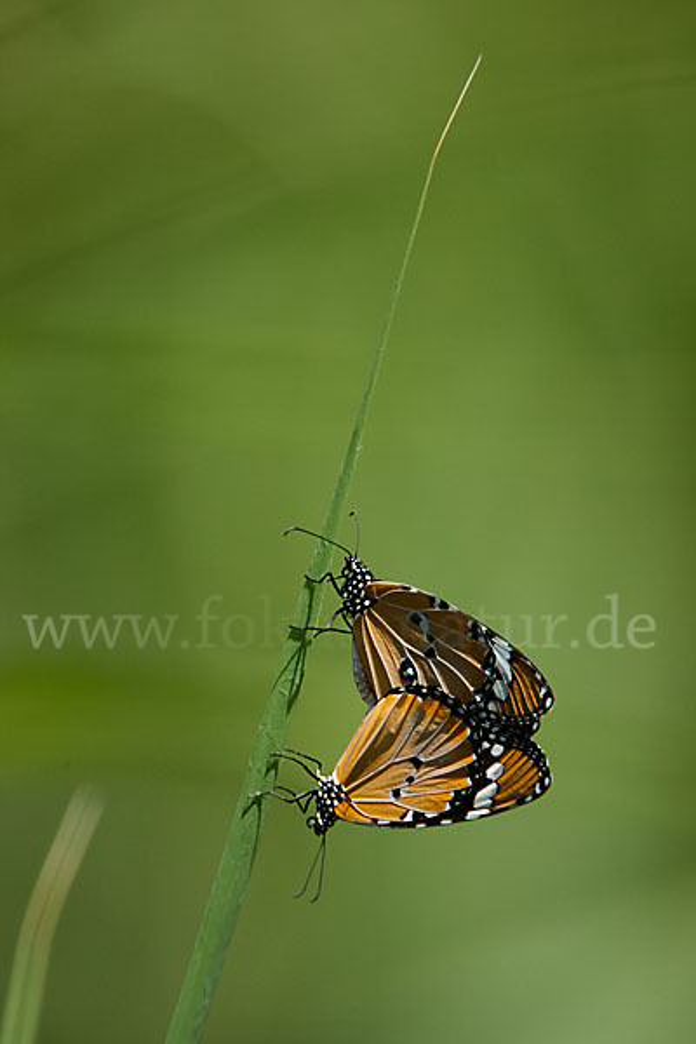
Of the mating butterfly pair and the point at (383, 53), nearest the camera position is the mating butterfly pair.
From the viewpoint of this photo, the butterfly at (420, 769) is 26.0 centimeters away.
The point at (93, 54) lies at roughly 35.6 centimeters from the camera.
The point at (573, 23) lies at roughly 37.6 centimeters from the camera.
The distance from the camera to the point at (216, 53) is 37.2 centimeters.
